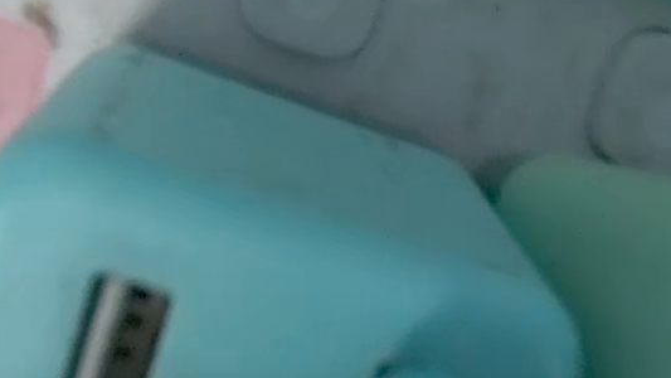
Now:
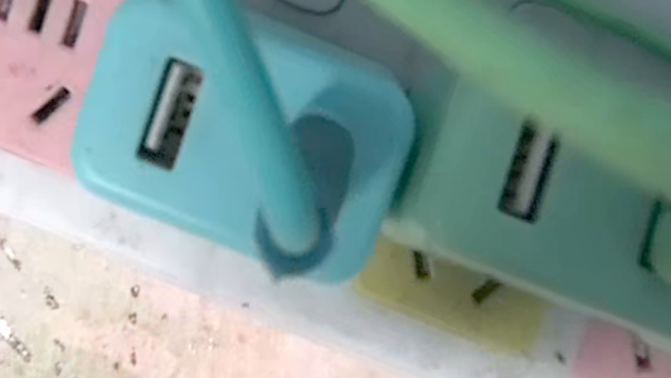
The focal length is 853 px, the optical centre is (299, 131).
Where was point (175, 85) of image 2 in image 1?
[113, 311]
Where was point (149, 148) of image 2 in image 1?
out of view
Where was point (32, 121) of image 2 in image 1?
out of view
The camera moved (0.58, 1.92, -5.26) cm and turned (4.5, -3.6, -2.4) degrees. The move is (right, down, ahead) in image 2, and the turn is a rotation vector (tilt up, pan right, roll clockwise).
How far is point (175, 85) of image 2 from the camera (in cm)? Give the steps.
Same point in image 1: (113, 311)
Lens distortion: small, but non-square pixels can throw off triangulation
Estimated depth ≈ 10.4 cm
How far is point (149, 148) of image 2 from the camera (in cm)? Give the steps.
Same point in image 1: out of view, so can't triangulate
Estimated depth ≈ 10.5 cm
